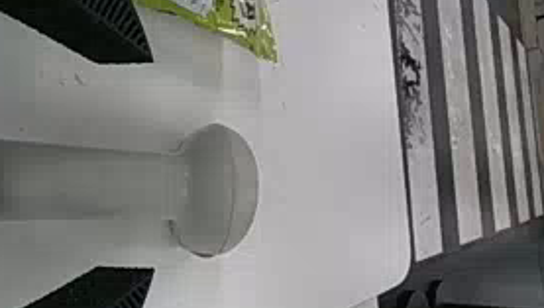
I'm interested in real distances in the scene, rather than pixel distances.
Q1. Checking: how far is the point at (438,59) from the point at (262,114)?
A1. around 2.84 m

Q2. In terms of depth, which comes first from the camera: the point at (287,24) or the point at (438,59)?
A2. the point at (287,24)

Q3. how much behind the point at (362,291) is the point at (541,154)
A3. around 5.10 m

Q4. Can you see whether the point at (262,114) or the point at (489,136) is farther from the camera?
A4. the point at (489,136)

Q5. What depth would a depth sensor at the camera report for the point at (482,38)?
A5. around 3.81 m

